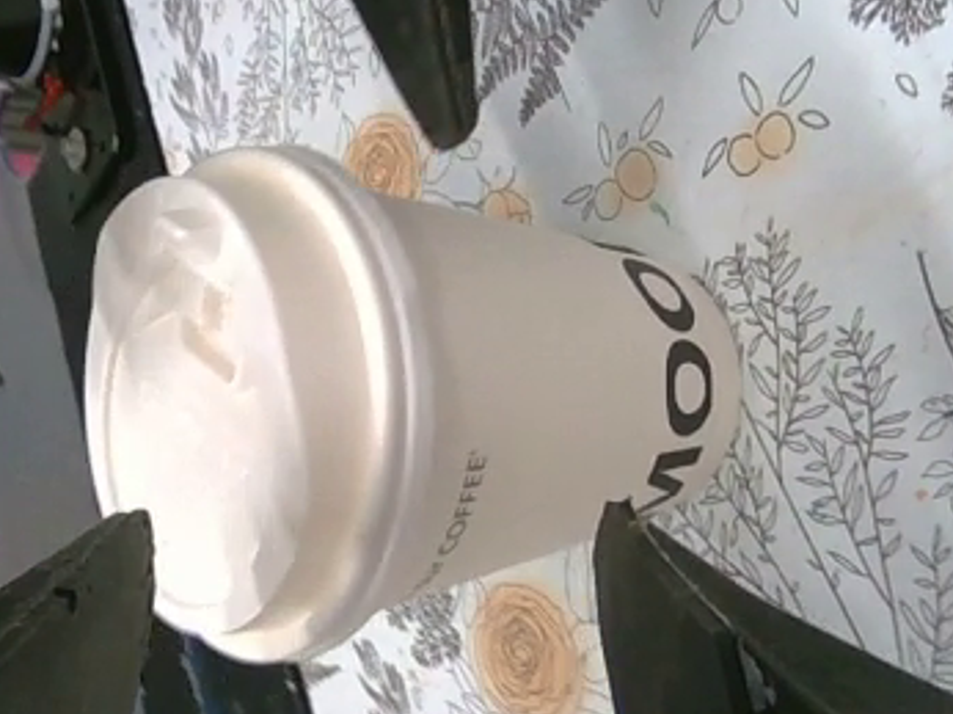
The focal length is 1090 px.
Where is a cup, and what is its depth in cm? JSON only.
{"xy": [367, 401], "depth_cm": 15.8}
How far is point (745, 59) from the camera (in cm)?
23.1
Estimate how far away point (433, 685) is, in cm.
32.0
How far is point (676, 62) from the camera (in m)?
0.245
